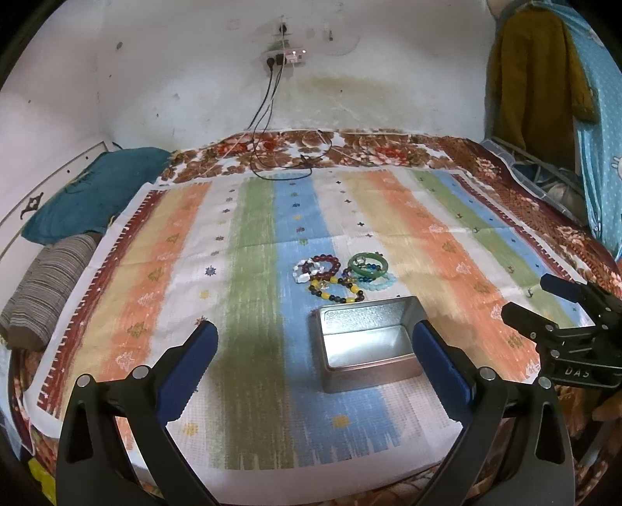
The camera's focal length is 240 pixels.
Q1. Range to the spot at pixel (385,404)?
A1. approximately 24.7 cm

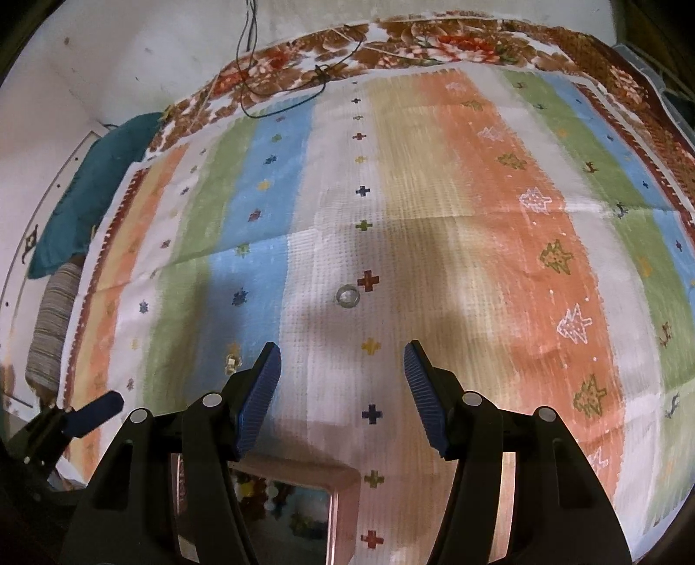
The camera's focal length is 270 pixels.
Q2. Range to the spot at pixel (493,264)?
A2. approximately 21.4 cm

